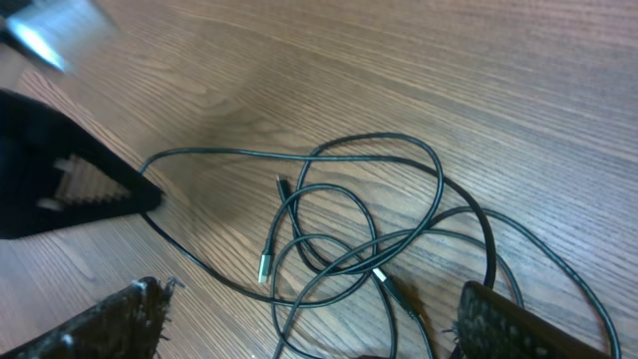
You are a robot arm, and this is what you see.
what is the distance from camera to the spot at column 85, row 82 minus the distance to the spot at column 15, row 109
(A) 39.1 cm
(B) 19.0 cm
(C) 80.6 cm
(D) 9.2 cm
A
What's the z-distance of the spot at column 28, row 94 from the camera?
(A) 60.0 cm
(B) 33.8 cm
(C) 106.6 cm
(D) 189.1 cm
A
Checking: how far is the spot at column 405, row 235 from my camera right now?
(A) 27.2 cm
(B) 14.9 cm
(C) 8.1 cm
A
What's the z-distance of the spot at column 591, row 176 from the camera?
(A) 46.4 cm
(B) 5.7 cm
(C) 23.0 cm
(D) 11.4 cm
C
